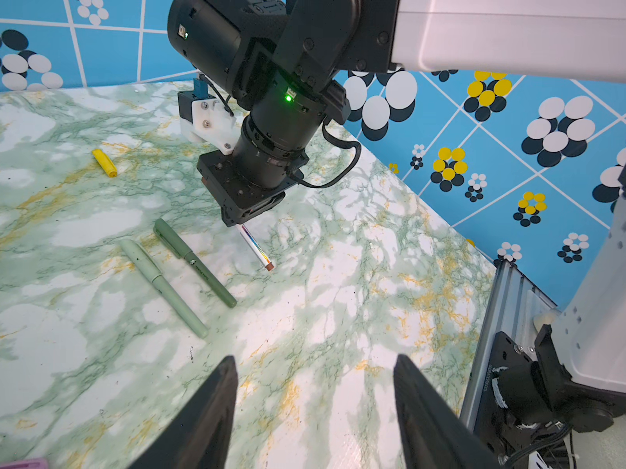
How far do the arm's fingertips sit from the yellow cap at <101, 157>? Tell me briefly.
roughly 39.6 cm
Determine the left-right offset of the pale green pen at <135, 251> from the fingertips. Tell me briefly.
Looks like 19.6 cm to the left.
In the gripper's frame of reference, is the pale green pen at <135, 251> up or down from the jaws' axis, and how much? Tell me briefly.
Move 7.4 cm down.
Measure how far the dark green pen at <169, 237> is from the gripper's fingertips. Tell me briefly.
Around 28.4 cm, I'd say.
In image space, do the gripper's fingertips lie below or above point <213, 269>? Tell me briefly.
In the photo, the gripper's fingertips are below point <213, 269>.
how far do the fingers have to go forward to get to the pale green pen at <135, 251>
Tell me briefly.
Something like 18.4 cm.
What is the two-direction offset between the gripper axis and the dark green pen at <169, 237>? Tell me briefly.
It's 17.2 cm to the left and 7.4 cm down.
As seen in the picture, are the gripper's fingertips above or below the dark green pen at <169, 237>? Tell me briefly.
The gripper's fingertips appear below the dark green pen at <169, 237> in the picture.
